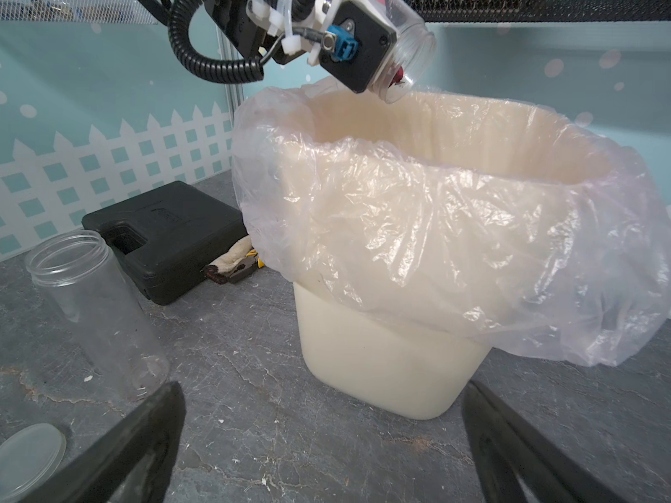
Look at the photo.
Question: Which is closest to the camera between the surface at (571, 335) and the bin at (386, 371)? Use a full sentence.
Answer: Between the surface at (571, 335) and the bin at (386, 371), the one closer to the camera is the surface at (571, 335).

Question: If I'm looking through this camera, how far away is the surface at (130, 249), in centimeters? Use a full sentence.
Answer: The camera sees the surface at (130, 249) at a depth of 45.4 centimetres.

Question: Judge whether the surface at (152, 269) lies more than 70 centimetres away from the camera. Yes or no?
Answer: No

Question: From where the camera stands, is the surface at (243, 32) or the surface at (271, 428) closer? Use a full sentence.
Answer: Of the surface at (243, 32) and the surface at (271, 428), nearest the camera position is the surface at (243, 32).

Question: Next, the distance between the bin at (386, 371) and the surface at (243, 32). Use centimeters. Use a full sentence.
Answer: The estimated distance from the surface at (243, 32) to the bin at (386, 371) is 28.1 centimetres.

Question: distance camera the surface at (508, 20)
Use centimeters. Use a full sentence.
Answer: The distance from the camera to the surface at (508, 20) comes out to 30.2 centimetres.

Question: The surface at (328, 92): less than 50 centimetres from camera? Yes or no?
Answer: Yes

